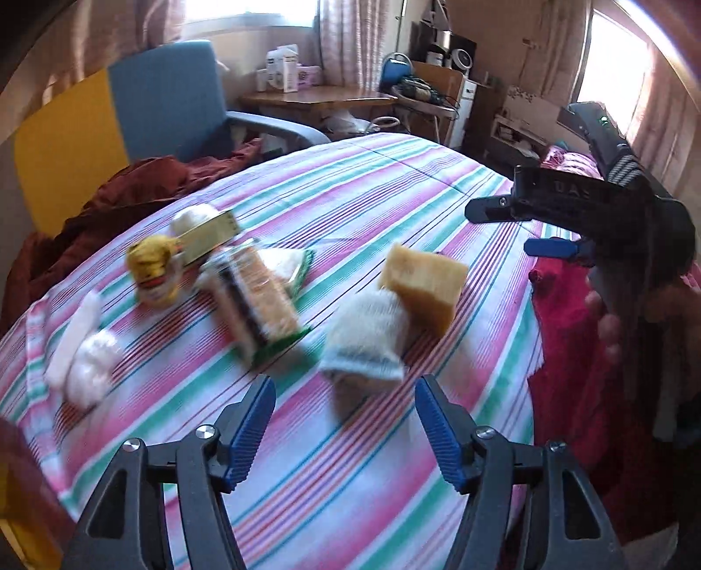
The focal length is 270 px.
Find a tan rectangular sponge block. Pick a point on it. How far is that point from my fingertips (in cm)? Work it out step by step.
Where the fingertips would meet: pixel (344, 376), depth: about 13.1 cm
Tan rectangular sponge block: pixel (423, 285), depth: about 18.6 cm
Forward = object depth - fingertip depth = 18.6 - 13.1 = 5.5 cm
Right of the fingertips: about 5.6 cm
Down from the fingertips: about -4.9 cm
Straight-line distance = sqrt(forward^2 + right^2 + down^2) = sqrt(5.5^2 + 5.6^2 + (-4.9)^2) = 9.3 cm
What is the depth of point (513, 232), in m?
0.344
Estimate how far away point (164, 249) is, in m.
0.195
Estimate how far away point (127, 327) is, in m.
0.202
